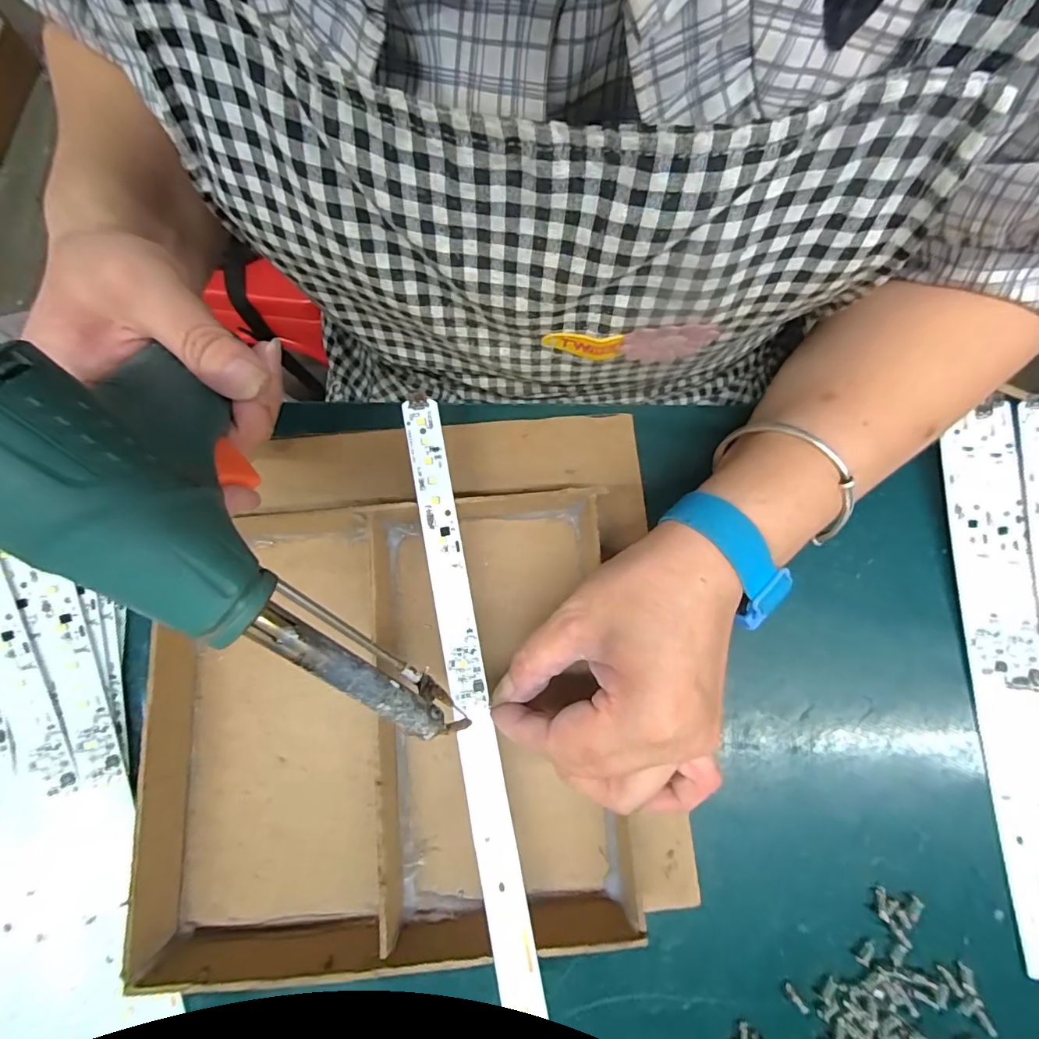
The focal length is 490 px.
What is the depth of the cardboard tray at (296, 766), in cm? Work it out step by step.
Endpoints: (125, 935), (646, 935)
Physical span ≈ 25.5 cm
Span in pixels = 646 − 125 = 521 px
Distance from the camera = focal length × physical span / span in pixels = 490 × 25.5 / 521 = 24.0 cm
